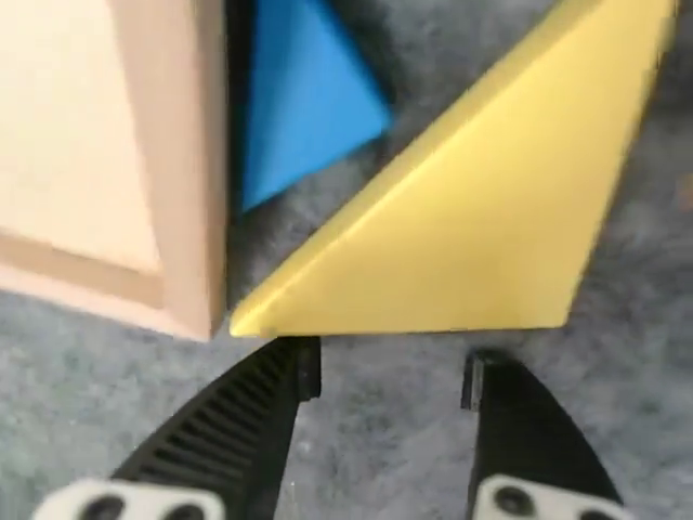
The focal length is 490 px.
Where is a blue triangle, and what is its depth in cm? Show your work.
Location: (293, 98)
Opposite edges: (247, 104), (387, 109)
Size in the image = sqrt((387 - 247)^2 + (109 - 104)^2) = 140 px
Real size ≈ 2.7 cm
Distance = focal length * real size / size in the image = 490 * 2.7 / 140 = 9.4 cm
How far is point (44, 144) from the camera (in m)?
0.11
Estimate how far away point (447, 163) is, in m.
0.09
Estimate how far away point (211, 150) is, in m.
0.09
